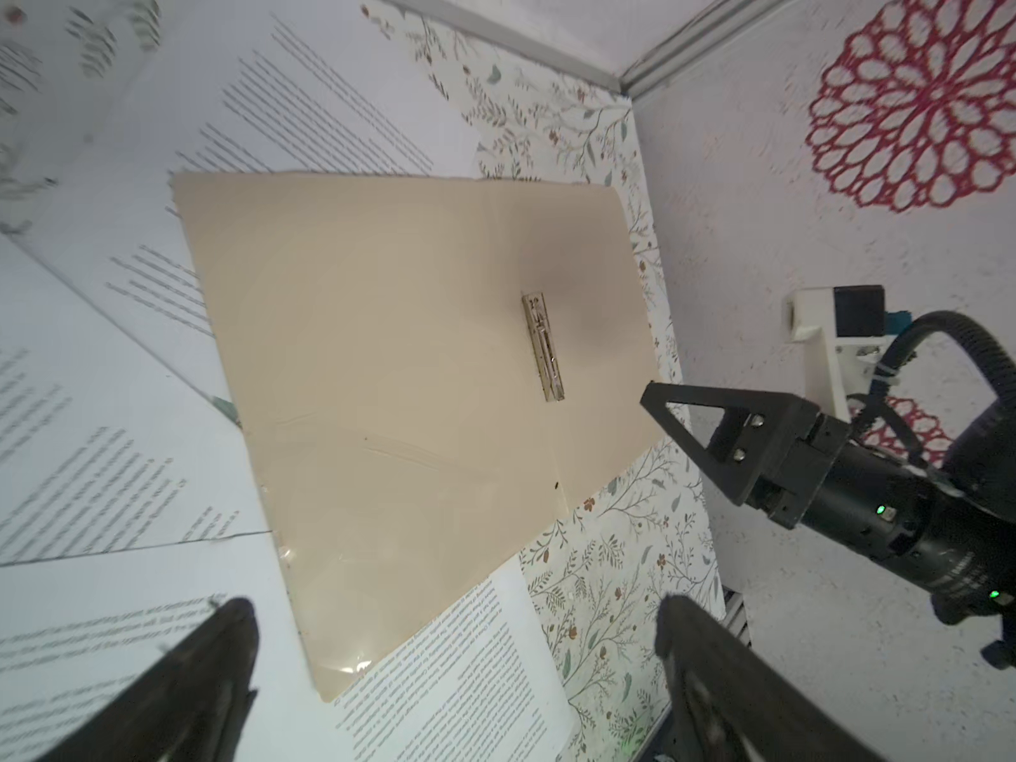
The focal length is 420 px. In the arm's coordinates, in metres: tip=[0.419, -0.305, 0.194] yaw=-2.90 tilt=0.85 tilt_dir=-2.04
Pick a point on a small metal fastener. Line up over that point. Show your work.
Small metal fastener: pixel (543, 347)
Going straight down, the gripper lands at: (256, 510)
Error right in the picture ≈ 0.248 m
Error up in the picture ≈ 0.123 m
Picture right, in the arm's axes = (cos(yaw), sin(yaw)) = (cos(-2.90), sin(-2.90)) = (-0.971, -0.239)
Picture up, in the arm's axes = (-sin(yaw), cos(yaw)) = (0.239, -0.971)
Move = error right * picture right + error up * picture up = 0.248 * (-0.971, -0.239) + 0.123 * (0.239, -0.971) = (-0.211, -0.179) m
Target = tip + move = (0.419, -0.305) + (-0.211, -0.179) = (0.208, -0.484) m
Distance to move = sqrt((-0.211)^2 + (-0.179)^2) = 0.277 m
Lined up before the move (within 0.02 m)? 0.277 >= 0.02, so no
